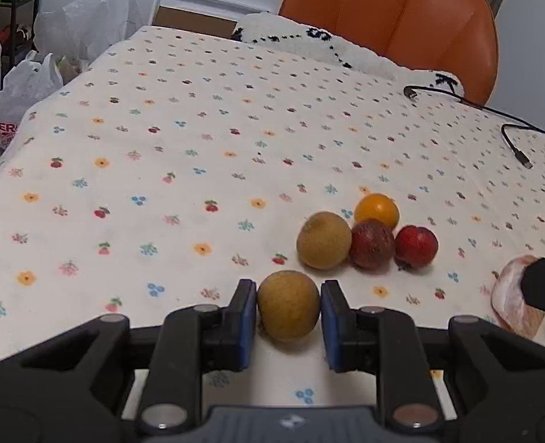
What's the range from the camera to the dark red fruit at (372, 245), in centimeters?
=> 20.7 cm
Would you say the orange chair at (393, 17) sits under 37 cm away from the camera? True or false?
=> false
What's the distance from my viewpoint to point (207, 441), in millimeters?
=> 56 mm
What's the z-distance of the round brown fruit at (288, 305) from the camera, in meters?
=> 0.149 m
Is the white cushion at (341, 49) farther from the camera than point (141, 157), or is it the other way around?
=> the white cushion at (341, 49)
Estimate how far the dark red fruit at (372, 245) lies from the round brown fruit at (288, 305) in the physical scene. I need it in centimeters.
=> 7.5 cm
